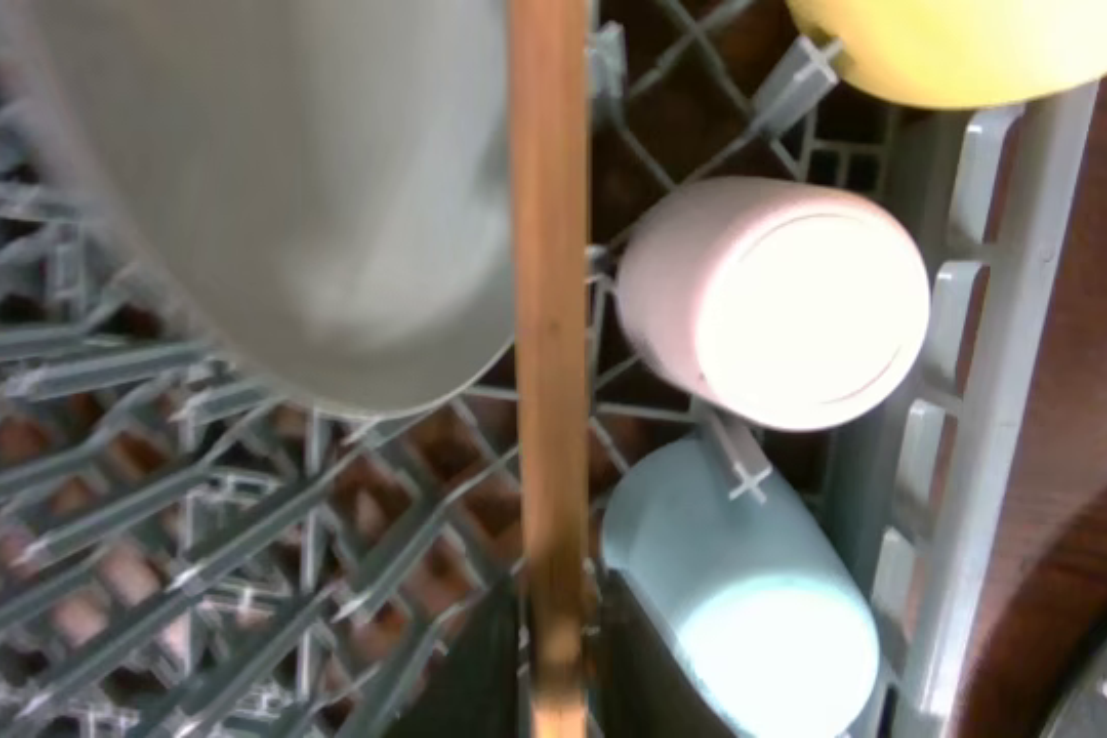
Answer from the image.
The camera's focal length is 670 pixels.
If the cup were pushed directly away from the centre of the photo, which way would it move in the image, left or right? Right.
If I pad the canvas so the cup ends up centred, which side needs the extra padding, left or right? Right.
